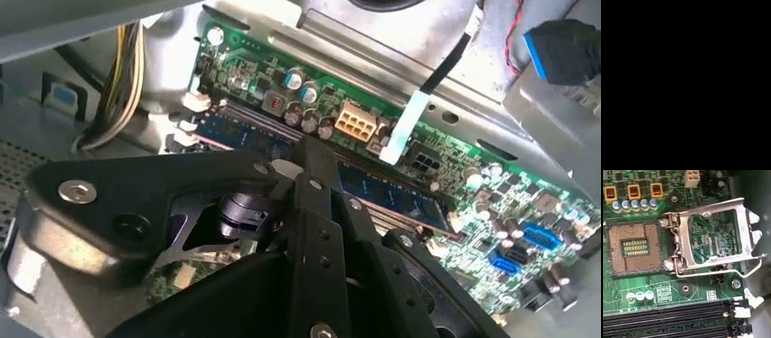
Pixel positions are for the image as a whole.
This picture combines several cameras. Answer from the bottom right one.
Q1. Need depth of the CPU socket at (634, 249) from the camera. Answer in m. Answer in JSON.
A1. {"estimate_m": 0.204}

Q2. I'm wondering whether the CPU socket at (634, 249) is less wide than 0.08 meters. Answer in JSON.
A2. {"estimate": true}

